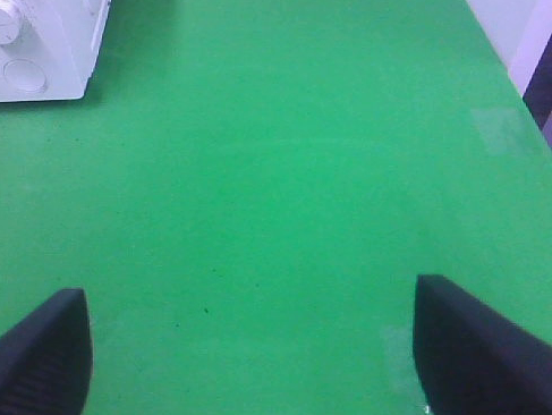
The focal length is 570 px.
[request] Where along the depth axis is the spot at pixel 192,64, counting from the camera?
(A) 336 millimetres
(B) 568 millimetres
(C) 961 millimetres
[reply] (B)
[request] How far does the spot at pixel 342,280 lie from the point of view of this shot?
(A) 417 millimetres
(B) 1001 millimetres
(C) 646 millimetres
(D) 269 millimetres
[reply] (A)
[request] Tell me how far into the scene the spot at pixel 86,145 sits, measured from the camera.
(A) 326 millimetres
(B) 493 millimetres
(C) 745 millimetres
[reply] (B)
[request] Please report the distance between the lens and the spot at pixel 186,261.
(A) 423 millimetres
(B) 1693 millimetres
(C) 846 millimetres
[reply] (A)
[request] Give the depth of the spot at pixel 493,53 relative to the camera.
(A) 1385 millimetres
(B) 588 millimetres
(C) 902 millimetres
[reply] (B)
